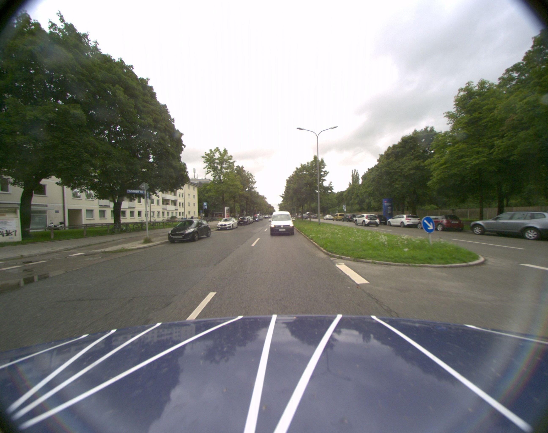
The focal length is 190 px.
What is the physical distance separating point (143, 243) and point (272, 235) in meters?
8.12

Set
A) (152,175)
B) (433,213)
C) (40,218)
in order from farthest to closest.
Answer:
(433,213) → (40,218) → (152,175)

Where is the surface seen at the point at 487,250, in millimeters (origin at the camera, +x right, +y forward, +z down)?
(8835, 8020, 1313)

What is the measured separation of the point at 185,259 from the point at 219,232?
1241cm

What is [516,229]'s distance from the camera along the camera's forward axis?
11.3 meters

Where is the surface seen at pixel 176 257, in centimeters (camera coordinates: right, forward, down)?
(-424, 828, 166)

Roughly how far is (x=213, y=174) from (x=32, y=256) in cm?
2249

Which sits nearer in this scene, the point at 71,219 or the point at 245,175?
the point at 71,219

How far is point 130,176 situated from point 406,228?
1031 inches

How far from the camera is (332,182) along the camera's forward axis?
77.8 feet

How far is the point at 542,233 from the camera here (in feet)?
33.4

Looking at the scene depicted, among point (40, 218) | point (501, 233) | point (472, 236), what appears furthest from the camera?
point (40, 218)

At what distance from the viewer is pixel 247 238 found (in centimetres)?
1390

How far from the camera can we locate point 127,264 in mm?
7392

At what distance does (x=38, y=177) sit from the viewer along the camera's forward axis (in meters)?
12.8

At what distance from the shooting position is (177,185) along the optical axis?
64.0ft

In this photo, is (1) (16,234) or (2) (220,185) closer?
(1) (16,234)

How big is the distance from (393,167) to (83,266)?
91.0 feet

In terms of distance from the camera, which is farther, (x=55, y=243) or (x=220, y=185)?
(x=220, y=185)

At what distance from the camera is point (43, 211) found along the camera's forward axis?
23517 millimetres

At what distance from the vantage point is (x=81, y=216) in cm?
2841

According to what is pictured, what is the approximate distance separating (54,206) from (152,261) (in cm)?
2922

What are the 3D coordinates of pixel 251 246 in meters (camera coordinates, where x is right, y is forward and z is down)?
(-1.23, 10.19, 1.49)
